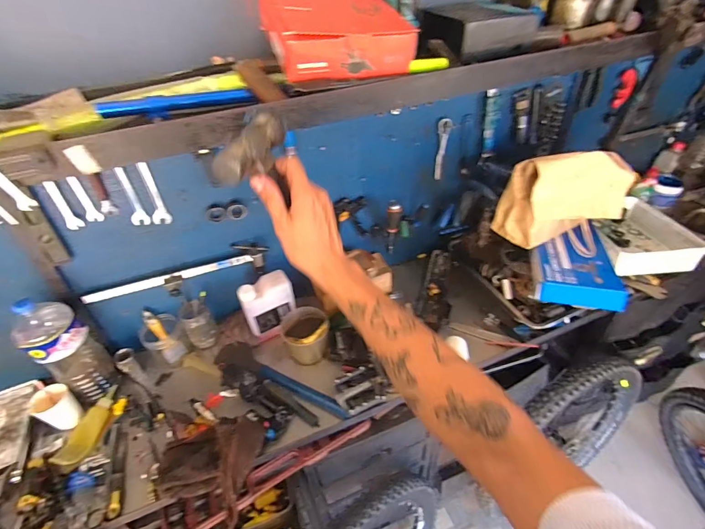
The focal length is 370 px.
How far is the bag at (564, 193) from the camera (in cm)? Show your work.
Edges: (490, 225), (637, 174)
Physical size ≈ 38.2 cm
Size in pixels = sqrt((637 - 490)^2 + (225 - 174)^2) = 156 px
Depth = focal length * physical size / size in pixels = 370 * 38.2 / 156 = 90.6 cm
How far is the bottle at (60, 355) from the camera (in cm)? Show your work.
Edges: (15, 302), (113, 385)
Physical size ≈ 28.4 cm
Size in pixels = sqrt((113 - 15)^2 + (385 - 302)^2) = 128 px
Depth = focal length * physical size / size in pixels = 370 * 28.4 / 128 = 82.1 cm
